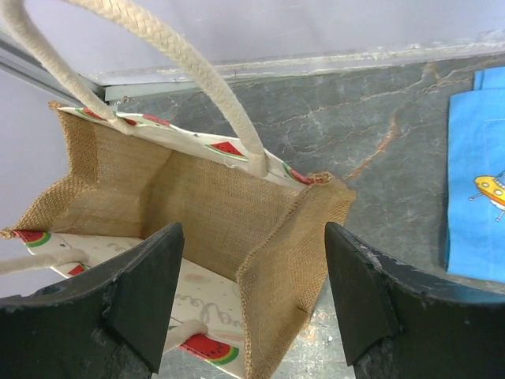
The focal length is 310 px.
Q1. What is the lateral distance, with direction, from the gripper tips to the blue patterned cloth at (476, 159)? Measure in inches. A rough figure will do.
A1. 8 inches to the right.

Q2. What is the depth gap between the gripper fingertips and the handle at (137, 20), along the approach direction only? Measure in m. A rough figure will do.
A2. ~0.03 meters.

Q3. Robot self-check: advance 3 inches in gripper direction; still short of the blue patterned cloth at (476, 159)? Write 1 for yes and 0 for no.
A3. 1

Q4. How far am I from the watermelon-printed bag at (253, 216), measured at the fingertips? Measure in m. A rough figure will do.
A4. ~0.18 meters.

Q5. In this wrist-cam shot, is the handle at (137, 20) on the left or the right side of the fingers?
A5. Left.

